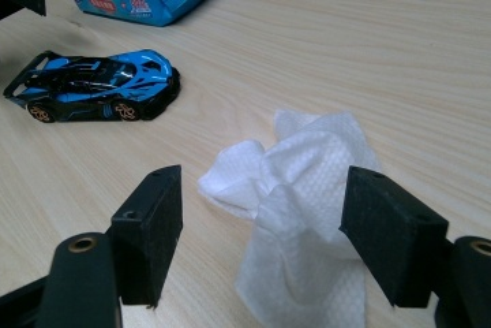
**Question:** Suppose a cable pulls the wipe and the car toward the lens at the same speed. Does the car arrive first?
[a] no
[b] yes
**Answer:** a

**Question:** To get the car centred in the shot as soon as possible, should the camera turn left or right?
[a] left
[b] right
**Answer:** a

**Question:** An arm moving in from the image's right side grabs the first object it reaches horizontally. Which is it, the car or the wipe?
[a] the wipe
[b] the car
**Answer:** a

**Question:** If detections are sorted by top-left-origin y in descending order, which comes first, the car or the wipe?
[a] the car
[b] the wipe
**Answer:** b

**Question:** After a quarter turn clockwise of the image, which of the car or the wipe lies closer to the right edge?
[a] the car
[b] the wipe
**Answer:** a

